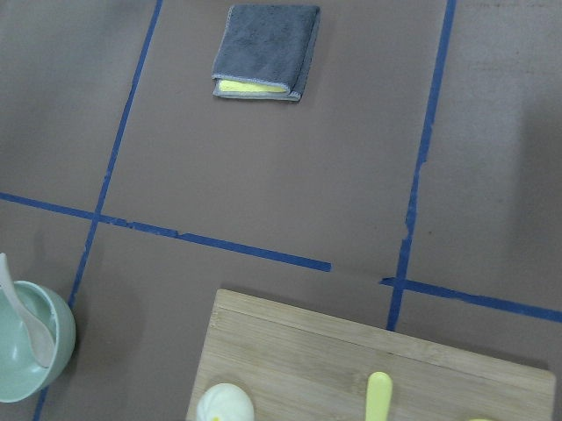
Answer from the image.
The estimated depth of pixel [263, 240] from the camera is 46.8 centimetres.
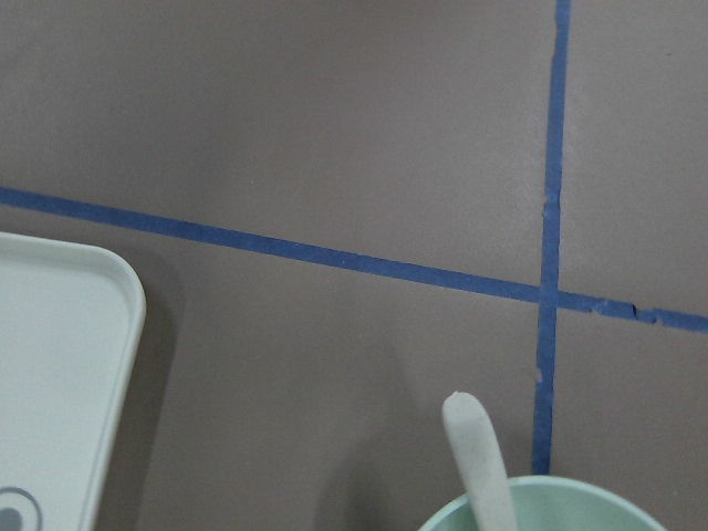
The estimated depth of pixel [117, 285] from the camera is 26.9 centimetres.
